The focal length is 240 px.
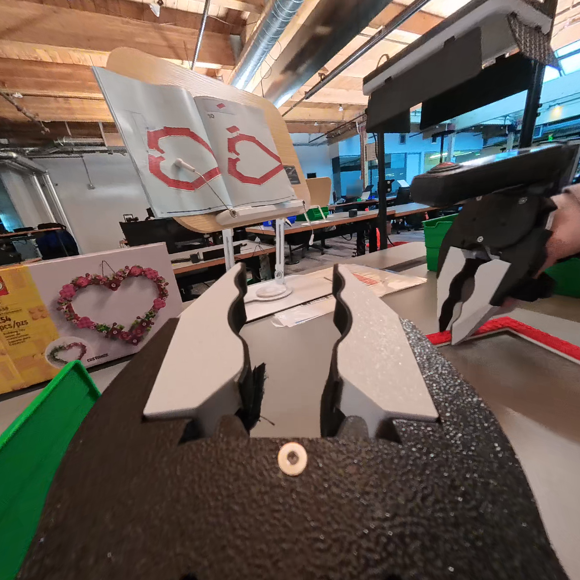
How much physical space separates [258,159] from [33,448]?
1.376 feet

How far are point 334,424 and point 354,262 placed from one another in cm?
51.6

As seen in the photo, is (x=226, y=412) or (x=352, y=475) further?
(x=226, y=412)

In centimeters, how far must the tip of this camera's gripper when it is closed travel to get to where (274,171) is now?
33.4

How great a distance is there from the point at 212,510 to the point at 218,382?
0.030 meters

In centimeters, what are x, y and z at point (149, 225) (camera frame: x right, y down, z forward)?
(-139.5, -63.6, 240.9)

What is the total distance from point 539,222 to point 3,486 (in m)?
0.352

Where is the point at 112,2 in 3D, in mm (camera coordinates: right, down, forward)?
(-2097, -3398, 2880)

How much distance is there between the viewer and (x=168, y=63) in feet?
1.094

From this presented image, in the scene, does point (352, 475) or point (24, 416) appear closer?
point (352, 475)

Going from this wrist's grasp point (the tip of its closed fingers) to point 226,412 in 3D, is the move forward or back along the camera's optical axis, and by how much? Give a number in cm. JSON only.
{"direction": "back", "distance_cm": 8.3}

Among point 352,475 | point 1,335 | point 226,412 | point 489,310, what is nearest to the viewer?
point 352,475

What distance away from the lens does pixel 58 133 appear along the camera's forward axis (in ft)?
16.360

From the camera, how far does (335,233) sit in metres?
2.083

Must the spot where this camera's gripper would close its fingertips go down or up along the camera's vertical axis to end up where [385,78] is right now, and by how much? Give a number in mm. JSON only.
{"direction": "up", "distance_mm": 437}

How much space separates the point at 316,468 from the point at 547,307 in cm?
43.2

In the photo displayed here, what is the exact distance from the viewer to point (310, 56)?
291.6 cm

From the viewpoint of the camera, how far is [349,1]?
7.406 feet

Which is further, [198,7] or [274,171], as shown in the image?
[198,7]

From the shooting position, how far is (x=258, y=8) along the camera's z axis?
9.032ft

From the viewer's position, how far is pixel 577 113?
15.654 feet

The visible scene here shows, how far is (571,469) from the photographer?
14.6cm

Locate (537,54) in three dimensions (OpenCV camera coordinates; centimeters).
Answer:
(39.8, -37.8, 39.1)

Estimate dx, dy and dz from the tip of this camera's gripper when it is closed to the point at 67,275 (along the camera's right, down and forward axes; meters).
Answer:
(-0.262, -0.002, 0.134)

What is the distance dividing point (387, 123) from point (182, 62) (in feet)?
15.079

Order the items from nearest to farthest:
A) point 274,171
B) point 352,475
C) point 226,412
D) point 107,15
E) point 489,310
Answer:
point 352,475 < point 226,412 < point 489,310 < point 274,171 < point 107,15

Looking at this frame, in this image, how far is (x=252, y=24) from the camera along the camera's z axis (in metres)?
3.353
